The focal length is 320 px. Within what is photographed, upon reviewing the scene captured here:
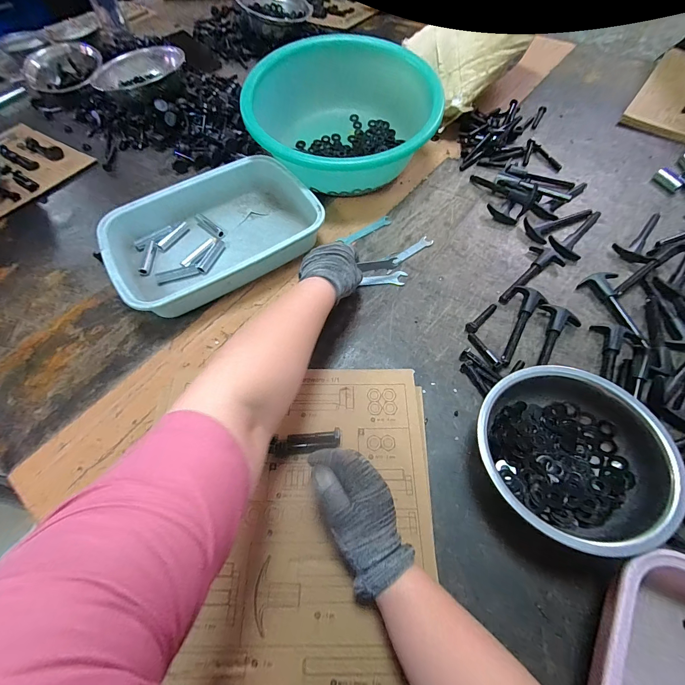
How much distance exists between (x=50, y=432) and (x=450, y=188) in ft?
2.423

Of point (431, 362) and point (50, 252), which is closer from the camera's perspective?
point (431, 362)

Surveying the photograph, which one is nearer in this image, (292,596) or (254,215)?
(292,596)

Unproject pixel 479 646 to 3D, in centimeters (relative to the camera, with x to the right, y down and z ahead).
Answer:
(9.7, 21.6, 23.0)

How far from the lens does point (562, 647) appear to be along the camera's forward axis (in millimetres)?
292

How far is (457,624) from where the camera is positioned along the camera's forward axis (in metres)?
0.242

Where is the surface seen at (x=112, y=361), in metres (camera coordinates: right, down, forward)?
(-0.329, 0.027, 0.464)

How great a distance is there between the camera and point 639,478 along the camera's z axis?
0.324 metres

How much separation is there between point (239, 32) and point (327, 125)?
2.181 feet

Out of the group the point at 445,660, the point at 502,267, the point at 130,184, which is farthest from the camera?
the point at 130,184

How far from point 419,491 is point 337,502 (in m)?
0.111

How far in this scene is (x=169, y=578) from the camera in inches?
6.14

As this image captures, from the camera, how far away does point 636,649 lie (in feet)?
0.949

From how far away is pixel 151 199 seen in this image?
0.540m

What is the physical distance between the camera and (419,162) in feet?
2.176

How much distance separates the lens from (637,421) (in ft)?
1.087

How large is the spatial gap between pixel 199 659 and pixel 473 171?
0.812 meters

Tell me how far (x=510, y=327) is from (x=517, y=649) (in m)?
0.353

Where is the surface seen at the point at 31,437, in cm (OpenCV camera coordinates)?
(-40.0, 12.1, 41.6)

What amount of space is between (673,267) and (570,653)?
1.807ft

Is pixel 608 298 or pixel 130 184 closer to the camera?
pixel 608 298

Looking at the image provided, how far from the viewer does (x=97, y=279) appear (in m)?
0.545

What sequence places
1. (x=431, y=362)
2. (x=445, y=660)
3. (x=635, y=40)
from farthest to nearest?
(x=635, y=40), (x=431, y=362), (x=445, y=660)
